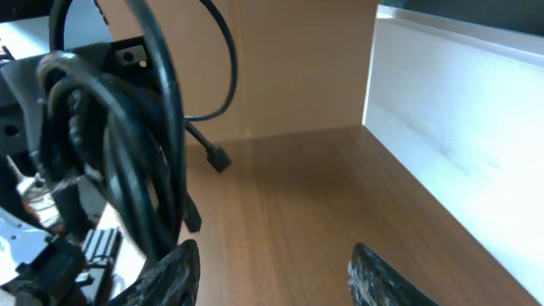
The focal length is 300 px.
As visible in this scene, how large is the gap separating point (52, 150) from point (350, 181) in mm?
753

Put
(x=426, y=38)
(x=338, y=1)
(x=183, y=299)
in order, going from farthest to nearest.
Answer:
(x=338, y=1)
(x=426, y=38)
(x=183, y=299)

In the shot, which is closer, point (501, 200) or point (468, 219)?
point (501, 200)

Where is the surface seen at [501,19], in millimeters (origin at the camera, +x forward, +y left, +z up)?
(586, -462, 268)

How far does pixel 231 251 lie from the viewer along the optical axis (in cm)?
62.2

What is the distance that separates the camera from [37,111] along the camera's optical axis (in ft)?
0.396

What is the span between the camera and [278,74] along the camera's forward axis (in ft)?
3.023

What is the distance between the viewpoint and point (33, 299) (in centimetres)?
40.0

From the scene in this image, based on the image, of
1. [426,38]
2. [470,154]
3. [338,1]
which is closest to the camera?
[470,154]

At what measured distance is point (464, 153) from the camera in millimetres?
622

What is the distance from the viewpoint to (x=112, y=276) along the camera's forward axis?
22.93 inches

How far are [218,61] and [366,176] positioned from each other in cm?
53.2

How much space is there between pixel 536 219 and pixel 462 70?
0.305m

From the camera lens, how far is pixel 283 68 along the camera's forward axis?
0.915 meters

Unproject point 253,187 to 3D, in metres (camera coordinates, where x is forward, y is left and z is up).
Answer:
(0.799, 0.047, -0.090)

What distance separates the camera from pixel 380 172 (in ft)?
2.743

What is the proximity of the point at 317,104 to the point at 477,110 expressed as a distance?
499 mm

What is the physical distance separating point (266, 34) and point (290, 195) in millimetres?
458

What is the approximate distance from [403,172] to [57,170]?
848mm

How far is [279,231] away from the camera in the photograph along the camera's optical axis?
66.4cm

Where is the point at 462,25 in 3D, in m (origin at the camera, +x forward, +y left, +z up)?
(0.608, -0.395, 0.265)

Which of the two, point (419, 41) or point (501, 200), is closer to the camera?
point (501, 200)
